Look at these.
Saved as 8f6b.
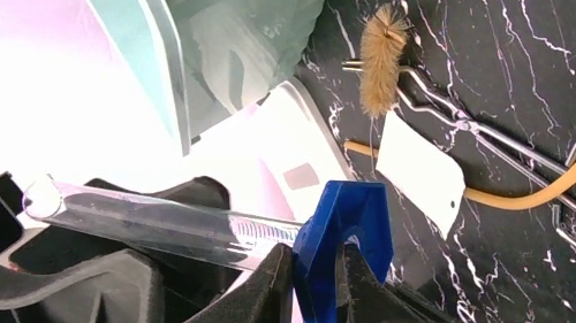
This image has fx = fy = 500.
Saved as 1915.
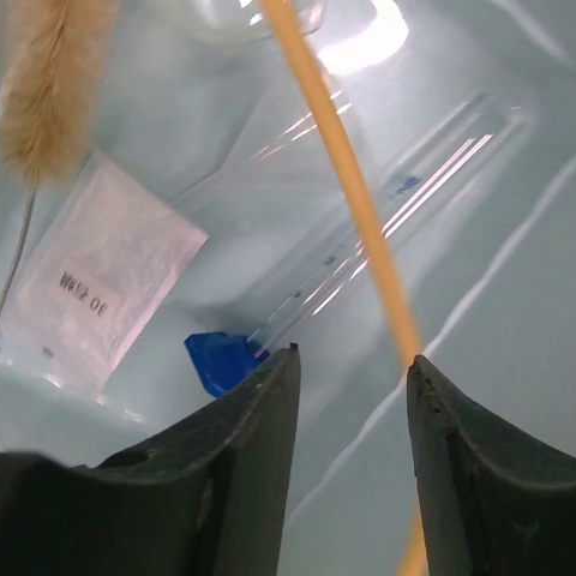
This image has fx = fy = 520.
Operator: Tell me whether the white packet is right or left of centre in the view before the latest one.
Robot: right
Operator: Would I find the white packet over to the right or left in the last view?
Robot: left
